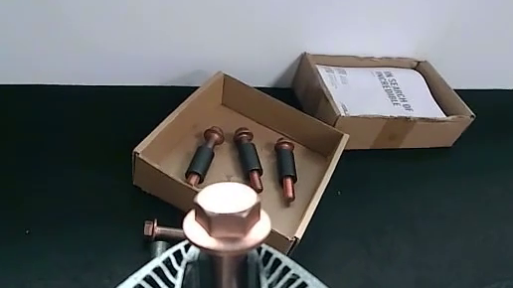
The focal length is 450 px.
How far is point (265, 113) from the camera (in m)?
0.535
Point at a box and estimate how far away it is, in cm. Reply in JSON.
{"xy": [373, 131], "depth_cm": 54.1}
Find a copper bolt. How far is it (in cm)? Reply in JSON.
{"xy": [227, 224], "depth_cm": 11.1}
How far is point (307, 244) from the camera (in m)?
0.423
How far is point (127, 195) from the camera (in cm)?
41.5
